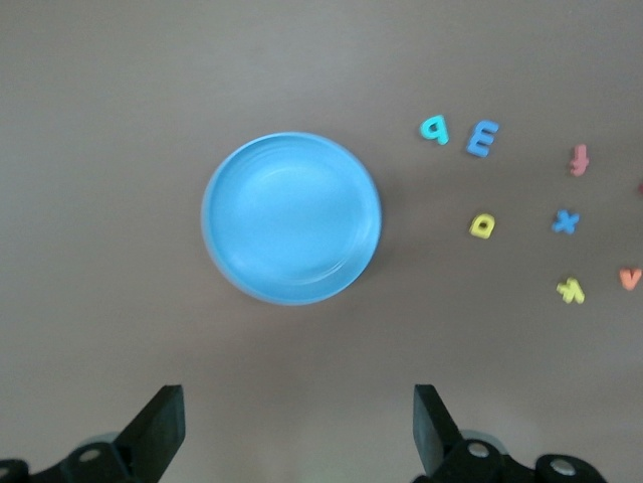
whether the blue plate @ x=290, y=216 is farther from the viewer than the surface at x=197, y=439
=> No
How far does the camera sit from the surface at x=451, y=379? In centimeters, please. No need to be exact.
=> Close to 52 cm.
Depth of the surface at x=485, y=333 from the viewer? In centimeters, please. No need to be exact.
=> The depth is 51 cm.
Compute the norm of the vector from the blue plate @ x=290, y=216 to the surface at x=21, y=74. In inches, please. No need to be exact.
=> Looks like 12 in.
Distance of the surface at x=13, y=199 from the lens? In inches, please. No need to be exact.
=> 17 in, roughly.
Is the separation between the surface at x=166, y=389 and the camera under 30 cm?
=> Yes
